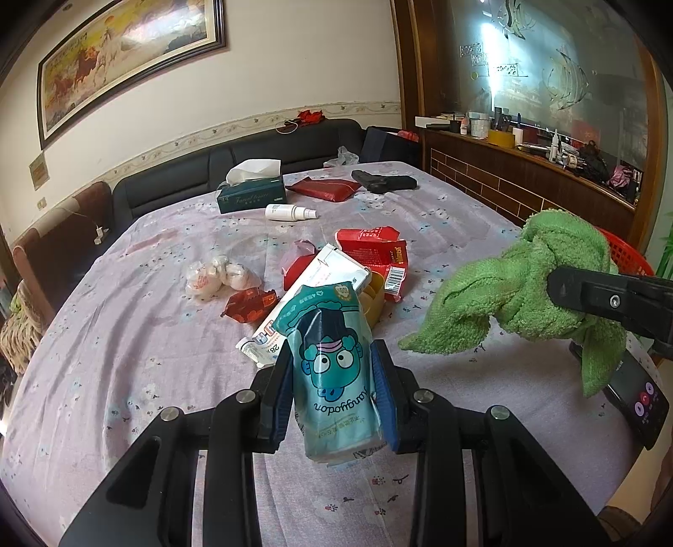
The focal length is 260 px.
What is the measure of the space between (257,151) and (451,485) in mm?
1632

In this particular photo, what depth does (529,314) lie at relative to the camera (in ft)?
0.322

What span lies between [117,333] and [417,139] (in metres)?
1.540

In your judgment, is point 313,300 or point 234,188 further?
point 234,188

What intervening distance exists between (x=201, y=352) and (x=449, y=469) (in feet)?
0.784

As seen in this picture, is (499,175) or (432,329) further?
(499,175)

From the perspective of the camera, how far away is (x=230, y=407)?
70mm

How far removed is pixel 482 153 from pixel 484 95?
1.278ft

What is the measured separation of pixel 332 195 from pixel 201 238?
0.267 meters

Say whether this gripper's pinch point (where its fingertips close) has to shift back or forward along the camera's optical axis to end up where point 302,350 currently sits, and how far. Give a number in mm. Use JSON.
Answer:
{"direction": "back", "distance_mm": 27}

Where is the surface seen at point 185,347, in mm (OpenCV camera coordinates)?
(-154, 69, 227)

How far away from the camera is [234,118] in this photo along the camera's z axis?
1401 mm

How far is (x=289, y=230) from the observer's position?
0.408 meters

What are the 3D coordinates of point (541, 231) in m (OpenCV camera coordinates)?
(0.107, -0.025, 0.101)

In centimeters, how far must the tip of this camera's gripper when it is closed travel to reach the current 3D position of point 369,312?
9.2

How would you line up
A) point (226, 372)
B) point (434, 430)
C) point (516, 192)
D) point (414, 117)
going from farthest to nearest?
1. point (414, 117)
2. point (516, 192)
3. point (226, 372)
4. point (434, 430)

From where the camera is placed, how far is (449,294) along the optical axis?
12.9 cm

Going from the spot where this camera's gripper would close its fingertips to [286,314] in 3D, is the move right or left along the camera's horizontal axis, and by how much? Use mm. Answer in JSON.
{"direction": "left", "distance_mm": 22}

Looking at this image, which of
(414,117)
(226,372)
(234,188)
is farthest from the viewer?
(414,117)

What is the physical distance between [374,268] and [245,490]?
248 millimetres

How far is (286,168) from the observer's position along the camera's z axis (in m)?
1.410

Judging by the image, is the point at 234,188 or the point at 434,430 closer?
the point at 434,430

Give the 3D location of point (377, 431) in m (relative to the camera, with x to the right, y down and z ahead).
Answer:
(0.016, 0.058, 0.087)

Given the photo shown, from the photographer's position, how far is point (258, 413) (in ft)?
0.239

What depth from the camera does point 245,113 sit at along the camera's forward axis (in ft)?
4.593

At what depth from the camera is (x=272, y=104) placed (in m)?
1.406

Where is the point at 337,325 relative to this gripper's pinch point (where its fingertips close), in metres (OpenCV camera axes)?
(0.001, -0.015, -0.021)
